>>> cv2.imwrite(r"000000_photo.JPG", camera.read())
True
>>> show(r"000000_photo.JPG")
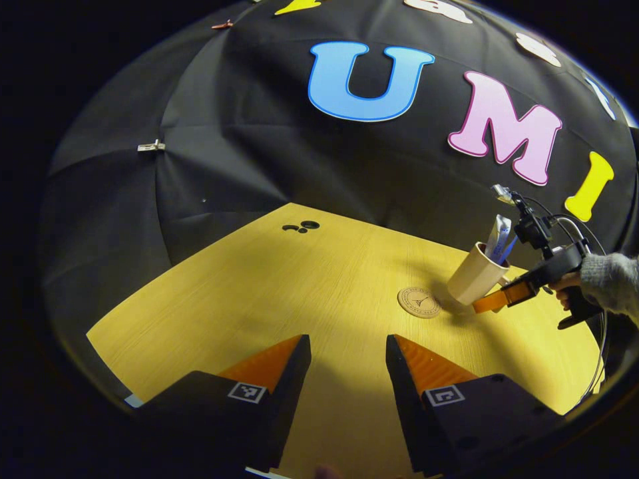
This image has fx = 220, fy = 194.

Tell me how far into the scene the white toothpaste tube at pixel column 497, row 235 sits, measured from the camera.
255 mm.
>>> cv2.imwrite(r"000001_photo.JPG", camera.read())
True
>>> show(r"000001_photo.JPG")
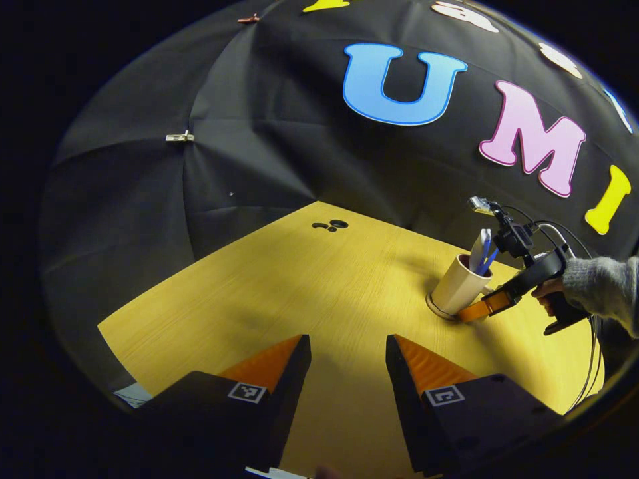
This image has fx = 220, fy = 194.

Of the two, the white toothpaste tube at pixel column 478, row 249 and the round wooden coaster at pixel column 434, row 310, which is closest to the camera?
The white toothpaste tube.
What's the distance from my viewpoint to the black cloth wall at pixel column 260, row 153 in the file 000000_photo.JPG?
599 mm.
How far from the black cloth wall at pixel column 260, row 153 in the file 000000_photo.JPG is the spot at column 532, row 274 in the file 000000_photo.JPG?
730 mm.
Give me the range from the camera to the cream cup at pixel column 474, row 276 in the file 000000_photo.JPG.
274 mm.
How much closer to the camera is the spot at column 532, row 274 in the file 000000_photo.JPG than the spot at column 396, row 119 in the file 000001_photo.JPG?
263 mm.
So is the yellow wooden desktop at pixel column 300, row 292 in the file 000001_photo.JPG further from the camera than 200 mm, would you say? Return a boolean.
True
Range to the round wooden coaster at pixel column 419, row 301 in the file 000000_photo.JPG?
347 mm.
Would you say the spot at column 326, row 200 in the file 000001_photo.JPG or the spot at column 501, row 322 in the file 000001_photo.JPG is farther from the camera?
The spot at column 326, row 200 in the file 000001_photo.JPG.
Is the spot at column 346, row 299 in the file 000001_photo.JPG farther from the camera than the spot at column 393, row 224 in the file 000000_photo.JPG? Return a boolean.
False
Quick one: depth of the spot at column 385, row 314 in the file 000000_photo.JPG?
313 mm.
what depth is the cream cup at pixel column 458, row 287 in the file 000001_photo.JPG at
286 mm.
